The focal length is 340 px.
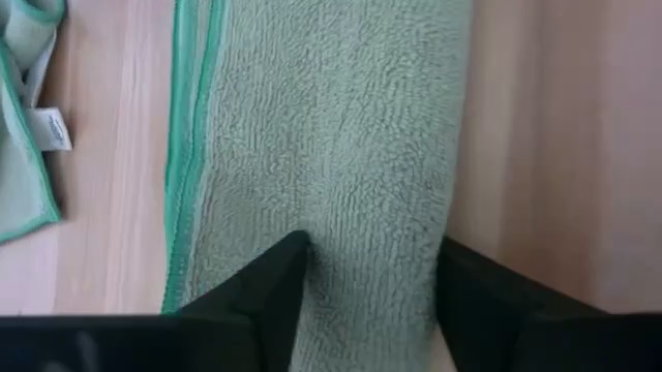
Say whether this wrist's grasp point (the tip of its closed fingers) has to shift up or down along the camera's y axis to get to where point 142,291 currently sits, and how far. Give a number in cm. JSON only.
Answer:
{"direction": "down", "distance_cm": 3.1}

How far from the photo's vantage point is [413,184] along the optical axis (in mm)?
93

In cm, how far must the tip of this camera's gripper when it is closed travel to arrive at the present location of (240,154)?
5.2

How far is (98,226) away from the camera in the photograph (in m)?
0.180

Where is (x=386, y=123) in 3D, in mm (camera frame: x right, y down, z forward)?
(15, -19, 95)

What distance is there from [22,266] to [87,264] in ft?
0.254

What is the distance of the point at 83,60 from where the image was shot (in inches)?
7.36

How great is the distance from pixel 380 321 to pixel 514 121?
6.7cm

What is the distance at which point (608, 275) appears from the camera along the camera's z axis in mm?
81

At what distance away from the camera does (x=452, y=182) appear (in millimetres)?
93

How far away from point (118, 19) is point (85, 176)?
0.285 ft

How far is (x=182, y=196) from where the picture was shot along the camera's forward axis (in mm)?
123

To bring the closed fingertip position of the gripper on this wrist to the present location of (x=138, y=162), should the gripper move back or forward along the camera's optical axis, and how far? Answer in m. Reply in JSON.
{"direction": "forward", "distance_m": 0.055}

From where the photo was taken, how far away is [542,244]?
0.287 feet

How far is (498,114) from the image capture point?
9.2 centimetres

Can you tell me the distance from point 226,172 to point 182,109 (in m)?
0.038

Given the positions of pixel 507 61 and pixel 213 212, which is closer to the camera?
pixel 507 61

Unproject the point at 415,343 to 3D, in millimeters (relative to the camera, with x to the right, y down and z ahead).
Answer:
(23, 44, 94)

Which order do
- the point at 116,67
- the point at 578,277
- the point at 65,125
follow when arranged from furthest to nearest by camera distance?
the point at 65,125
the point at 116,67
the point at 578,277

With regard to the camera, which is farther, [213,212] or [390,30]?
[213,212]

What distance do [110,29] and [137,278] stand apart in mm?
131

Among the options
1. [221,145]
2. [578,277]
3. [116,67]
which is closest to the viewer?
[578,277]

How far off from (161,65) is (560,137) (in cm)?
16.3

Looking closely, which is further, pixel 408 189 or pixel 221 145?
pixel 221 145

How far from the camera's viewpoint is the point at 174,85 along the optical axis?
0.139 meters

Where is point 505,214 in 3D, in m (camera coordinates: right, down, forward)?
(0.047, 0.007, 0.092)

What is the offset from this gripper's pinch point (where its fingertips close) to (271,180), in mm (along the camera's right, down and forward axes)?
(-31, -22, 1)
